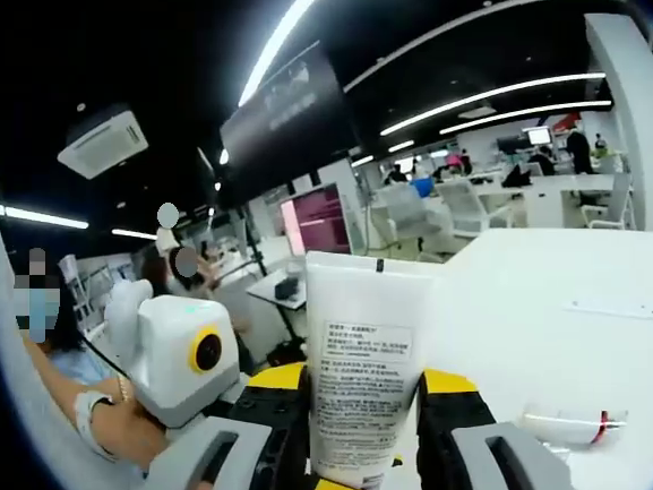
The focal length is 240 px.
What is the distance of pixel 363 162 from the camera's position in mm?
5206

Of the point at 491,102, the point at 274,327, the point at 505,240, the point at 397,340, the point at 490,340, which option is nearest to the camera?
the point at 397,340

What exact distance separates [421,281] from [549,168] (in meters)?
4.095

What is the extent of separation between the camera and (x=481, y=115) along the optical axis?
12.492 ft

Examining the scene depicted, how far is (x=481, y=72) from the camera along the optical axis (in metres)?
2.484

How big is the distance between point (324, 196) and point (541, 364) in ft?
2.256

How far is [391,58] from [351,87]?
896mm

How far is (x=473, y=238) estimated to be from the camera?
1708 mm

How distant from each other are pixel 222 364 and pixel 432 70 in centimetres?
403.9

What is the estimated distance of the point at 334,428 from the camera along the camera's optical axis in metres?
0.084

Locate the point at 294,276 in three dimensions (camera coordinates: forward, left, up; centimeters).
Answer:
(72.2, 9.7, -9.6)

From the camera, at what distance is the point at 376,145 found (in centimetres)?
502.6

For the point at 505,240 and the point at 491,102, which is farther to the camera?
the point at 491,102

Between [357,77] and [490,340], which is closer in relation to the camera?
[490,340]

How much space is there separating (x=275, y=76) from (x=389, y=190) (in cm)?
250.2

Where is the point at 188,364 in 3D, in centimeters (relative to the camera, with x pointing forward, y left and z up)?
(9.9, 7.5, -6.1)

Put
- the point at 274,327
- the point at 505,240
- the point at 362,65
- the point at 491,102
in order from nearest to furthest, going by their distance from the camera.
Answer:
the point at 505,240, the point at 274,327, the point at 362,65, the point at 491,102

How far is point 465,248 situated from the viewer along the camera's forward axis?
2.752ft

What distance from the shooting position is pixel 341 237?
0.704 meters

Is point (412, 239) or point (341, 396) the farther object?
point (412, 239)

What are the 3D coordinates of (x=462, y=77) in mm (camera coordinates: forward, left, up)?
(2728, -2090, 2817)

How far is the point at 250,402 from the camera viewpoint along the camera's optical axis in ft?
0.224

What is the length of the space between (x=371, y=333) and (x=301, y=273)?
0.663 meters
